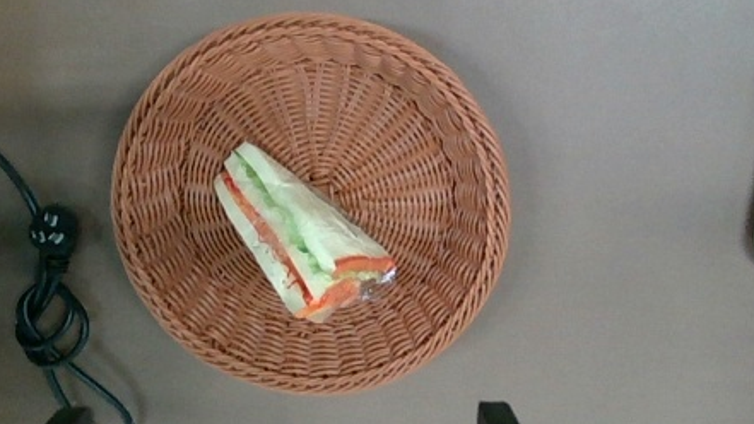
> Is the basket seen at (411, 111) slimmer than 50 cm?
yes
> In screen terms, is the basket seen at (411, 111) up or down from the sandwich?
up
